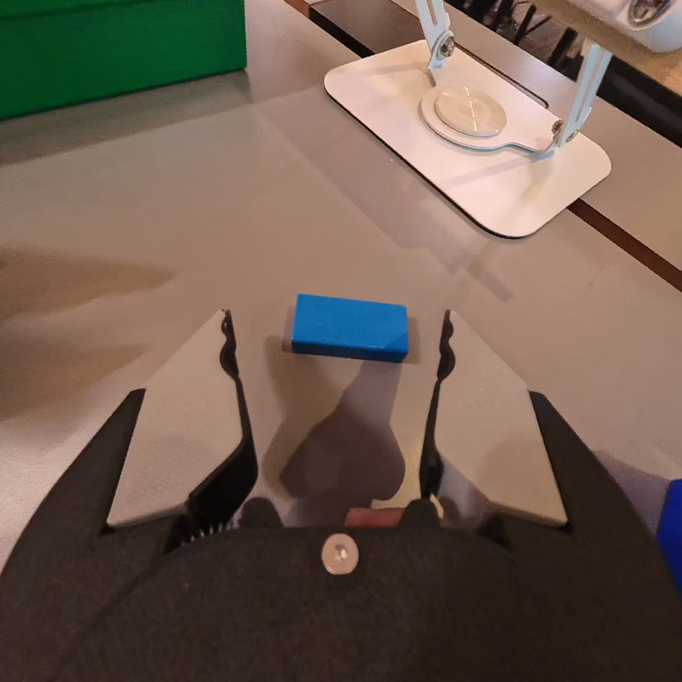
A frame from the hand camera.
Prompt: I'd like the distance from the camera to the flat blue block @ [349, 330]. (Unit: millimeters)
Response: 164mm from the camera.

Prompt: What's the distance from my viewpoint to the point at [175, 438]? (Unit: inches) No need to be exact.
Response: About 3in.

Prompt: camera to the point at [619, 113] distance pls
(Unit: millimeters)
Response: The camera is 315mm from the point at [619, 113].

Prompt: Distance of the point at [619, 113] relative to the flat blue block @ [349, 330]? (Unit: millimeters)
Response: About 384mm.

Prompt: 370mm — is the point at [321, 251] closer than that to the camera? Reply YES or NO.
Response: YES

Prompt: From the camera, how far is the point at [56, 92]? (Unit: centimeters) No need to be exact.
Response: The point at [56, 92] sits about 21cm away.

